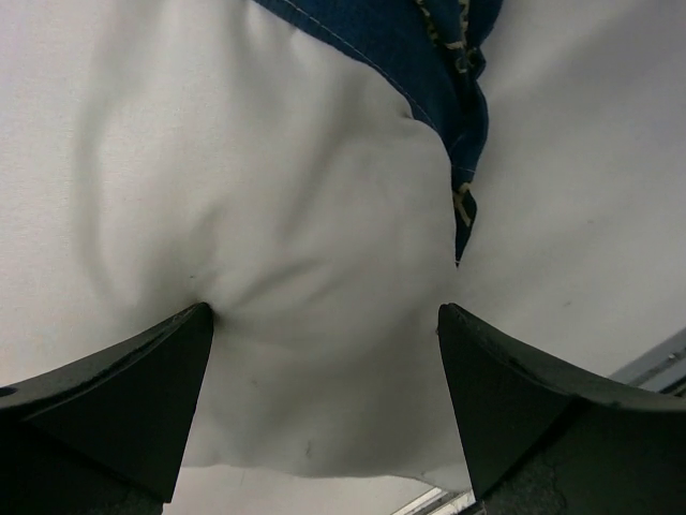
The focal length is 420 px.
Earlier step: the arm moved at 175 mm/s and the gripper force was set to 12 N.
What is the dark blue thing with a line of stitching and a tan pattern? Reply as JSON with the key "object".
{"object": "fabric"}
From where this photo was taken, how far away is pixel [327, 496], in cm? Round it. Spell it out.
Thirty-one centimetres
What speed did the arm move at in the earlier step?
175 mm/s
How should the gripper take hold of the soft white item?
Pinch it gently, without snagging it
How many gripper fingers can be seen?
There are two gripper fingers in view.
